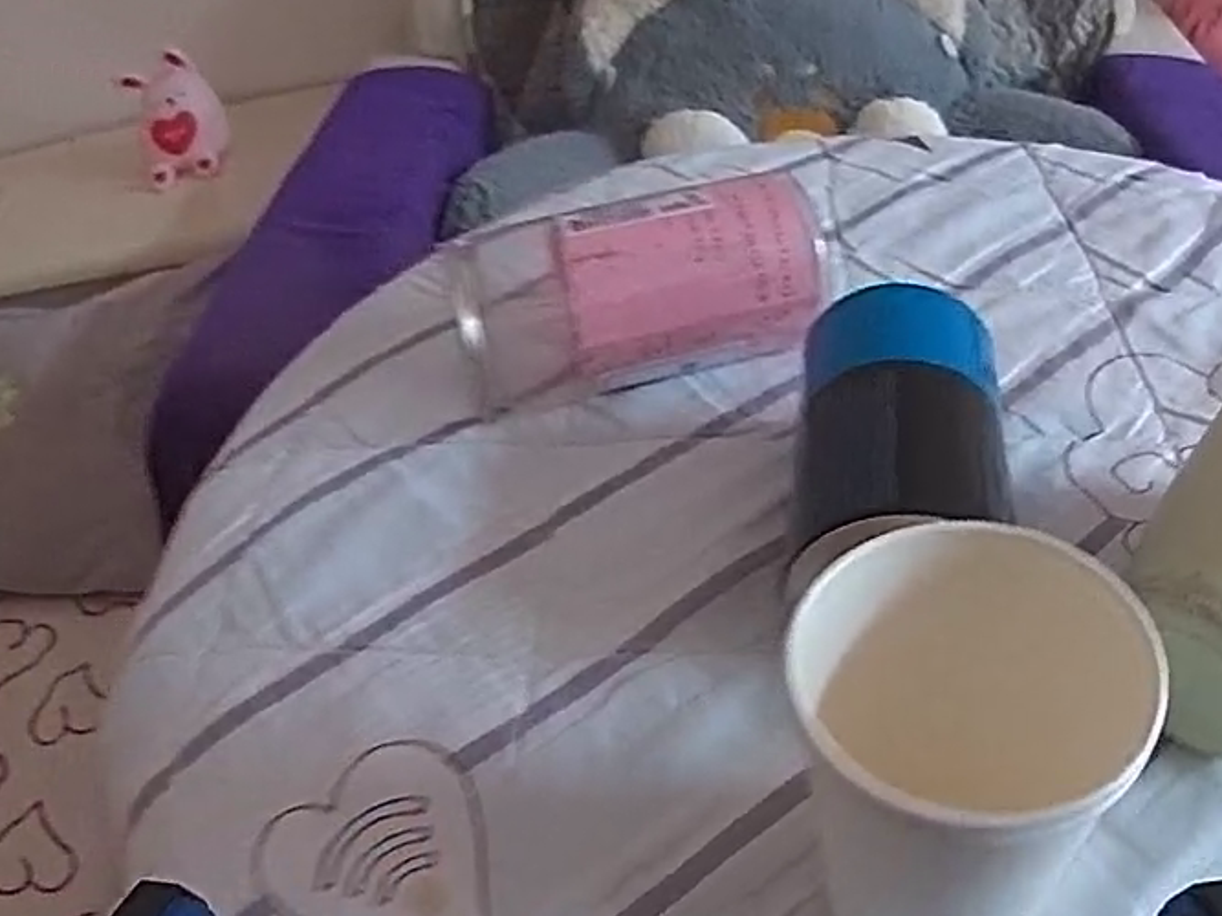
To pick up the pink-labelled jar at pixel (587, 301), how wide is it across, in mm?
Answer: Approximately 64 mm.
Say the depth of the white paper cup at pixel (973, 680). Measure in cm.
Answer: 21.0 cm or so.
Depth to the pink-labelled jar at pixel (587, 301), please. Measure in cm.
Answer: Its depth is about 37.6 cm.
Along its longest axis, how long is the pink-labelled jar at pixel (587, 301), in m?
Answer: Roughly 0.133 m at its longest.
